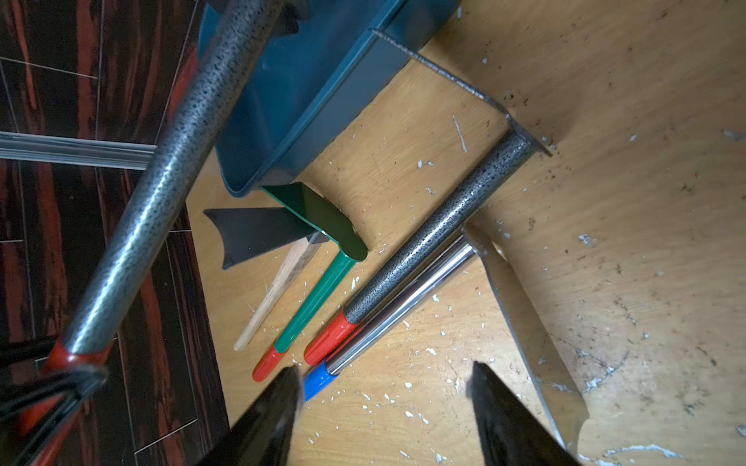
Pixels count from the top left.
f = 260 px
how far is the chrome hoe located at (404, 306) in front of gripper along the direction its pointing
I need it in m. Roughly 0.118 meters.
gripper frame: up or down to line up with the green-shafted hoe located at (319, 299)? Down.
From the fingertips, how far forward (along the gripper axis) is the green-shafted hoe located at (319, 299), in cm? Roughly 19.2 centimeters.
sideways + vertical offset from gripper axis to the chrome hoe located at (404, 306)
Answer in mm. 22 millimeters to the right / 72 millimeters down.
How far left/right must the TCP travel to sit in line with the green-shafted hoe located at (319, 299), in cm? 7.5 centimeters to the left.
